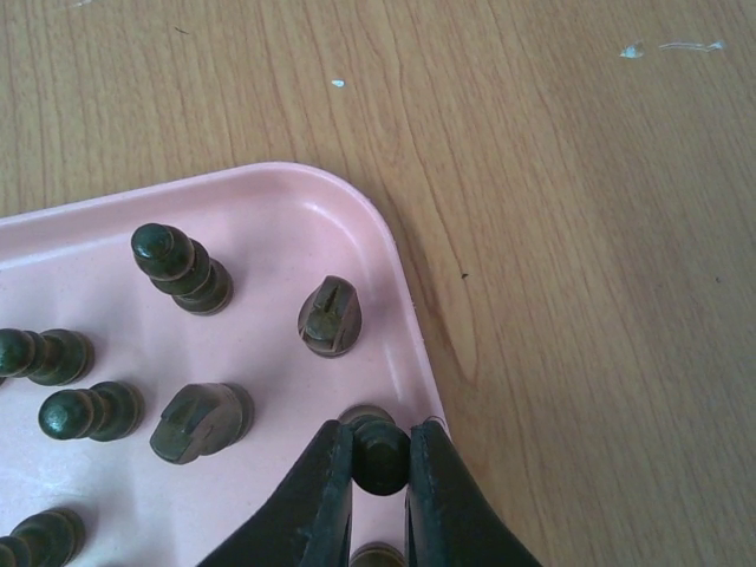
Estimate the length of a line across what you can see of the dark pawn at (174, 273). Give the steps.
Physical size ~ 1.4 cm
Edges: (159, 289), (202, 247)
Apparent size = sqrt((202 - 159)**2 + (289 - 247)**2) = 60 px
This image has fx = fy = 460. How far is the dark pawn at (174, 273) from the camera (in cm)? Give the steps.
Distance from the camera = focal length * physical size / apparent size = 460 * 1.4 / 60 = 10.7 cm
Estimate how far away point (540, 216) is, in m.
0.150
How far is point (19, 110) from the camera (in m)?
0.149
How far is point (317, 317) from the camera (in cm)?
10.0
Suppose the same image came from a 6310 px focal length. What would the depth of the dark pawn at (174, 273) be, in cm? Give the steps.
Distance from the camera = focal length * physical size / apparent size = 6310 * 1.4 / 60 = 147.2 cm
